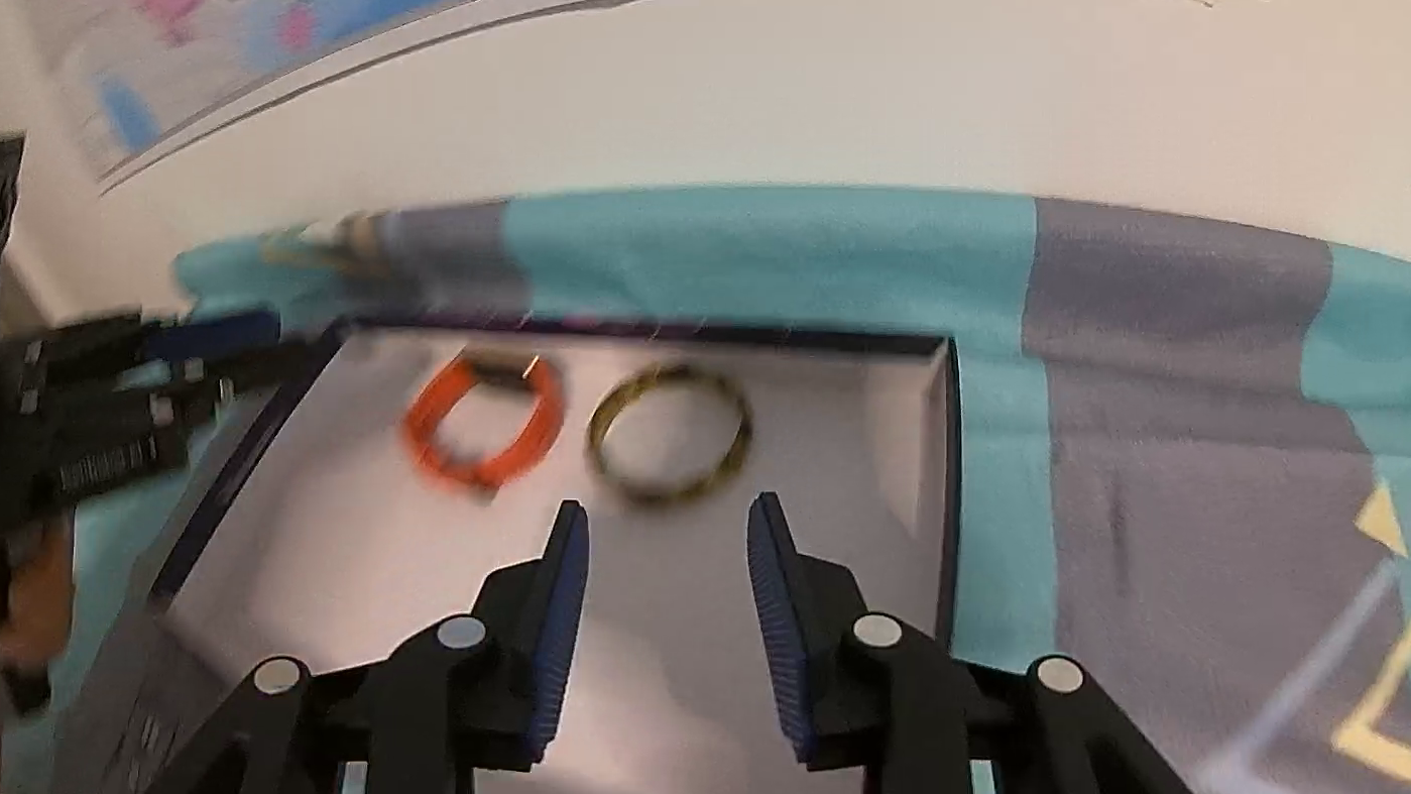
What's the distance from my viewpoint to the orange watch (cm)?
about 26.3 centimeters
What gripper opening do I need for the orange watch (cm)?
about 6.6 centimeters
